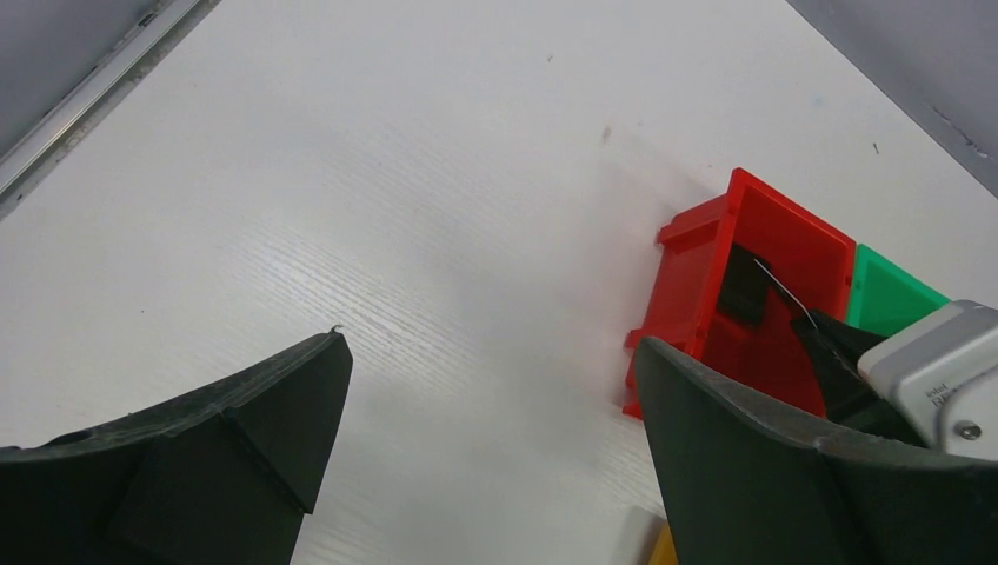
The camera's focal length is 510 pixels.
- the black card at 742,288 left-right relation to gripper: Right.
